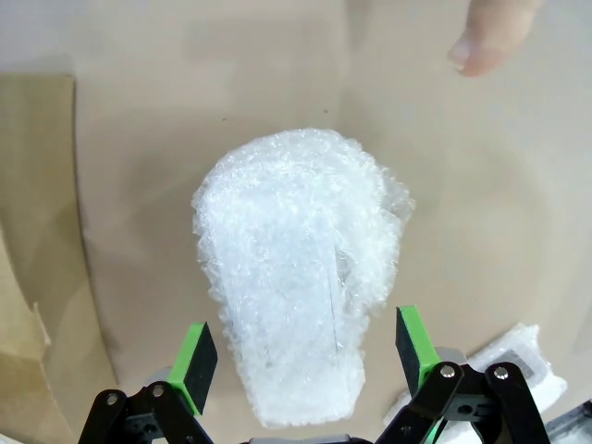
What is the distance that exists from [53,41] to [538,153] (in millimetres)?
345

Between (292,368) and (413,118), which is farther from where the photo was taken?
(413,118)

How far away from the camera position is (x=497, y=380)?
0.083 metres

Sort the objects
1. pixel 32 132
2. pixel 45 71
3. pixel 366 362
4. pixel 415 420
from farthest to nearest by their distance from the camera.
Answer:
1. pixel 366 362
2. pixel 45 71
3. pixel 32 132
4. pixel 415 420

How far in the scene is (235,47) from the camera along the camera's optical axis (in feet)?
0.534

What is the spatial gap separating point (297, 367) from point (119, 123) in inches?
6.33

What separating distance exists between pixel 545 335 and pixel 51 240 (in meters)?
0.448

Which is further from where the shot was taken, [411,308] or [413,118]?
[413,118]

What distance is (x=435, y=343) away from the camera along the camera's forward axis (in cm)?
26.0

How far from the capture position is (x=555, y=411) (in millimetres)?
393

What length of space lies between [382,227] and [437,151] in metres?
0.101

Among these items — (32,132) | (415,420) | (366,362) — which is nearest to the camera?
(415,420)

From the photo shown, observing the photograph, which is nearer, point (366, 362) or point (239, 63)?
point (239, 63)

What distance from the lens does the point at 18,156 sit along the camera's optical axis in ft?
0.355

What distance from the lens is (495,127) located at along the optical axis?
0.197m

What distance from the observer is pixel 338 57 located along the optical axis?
17.2cm

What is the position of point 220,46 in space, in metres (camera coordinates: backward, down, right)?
(-0.161, -0.098, -0.043)

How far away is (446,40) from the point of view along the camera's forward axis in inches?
6.81

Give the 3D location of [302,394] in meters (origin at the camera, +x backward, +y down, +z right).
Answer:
(-0.148, 0.080, 0.002)

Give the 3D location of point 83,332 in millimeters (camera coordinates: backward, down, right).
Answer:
(-185, 70, -143)

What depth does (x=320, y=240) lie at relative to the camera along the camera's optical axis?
0.116 metres

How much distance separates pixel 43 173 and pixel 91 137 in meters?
0.043

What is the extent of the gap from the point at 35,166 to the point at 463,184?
254 mm
